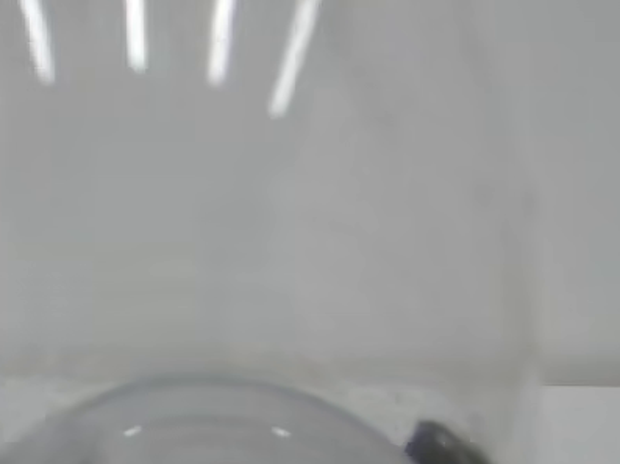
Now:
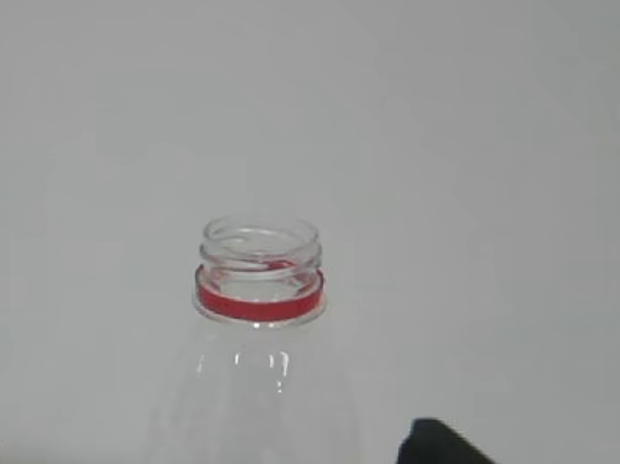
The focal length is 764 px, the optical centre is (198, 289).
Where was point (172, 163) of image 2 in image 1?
out of view
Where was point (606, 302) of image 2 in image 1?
out of view
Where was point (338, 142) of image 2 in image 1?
out of view
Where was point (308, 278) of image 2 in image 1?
moved
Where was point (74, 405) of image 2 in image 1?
out of view
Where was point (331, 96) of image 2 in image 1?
out of view
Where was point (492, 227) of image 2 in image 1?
out of view
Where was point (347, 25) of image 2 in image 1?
out of view
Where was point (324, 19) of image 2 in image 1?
out of view
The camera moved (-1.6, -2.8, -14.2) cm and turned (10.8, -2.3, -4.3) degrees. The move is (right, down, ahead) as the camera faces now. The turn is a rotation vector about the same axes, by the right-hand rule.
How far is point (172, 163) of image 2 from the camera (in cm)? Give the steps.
Same point in image 1: out of view, so can't triangulate
Depth by eye ≈ 38.5 cm
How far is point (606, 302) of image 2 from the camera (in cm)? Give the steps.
Same point in image 1: out of view, so can't triangulate
Depth by eye ≈ 38.5 cm
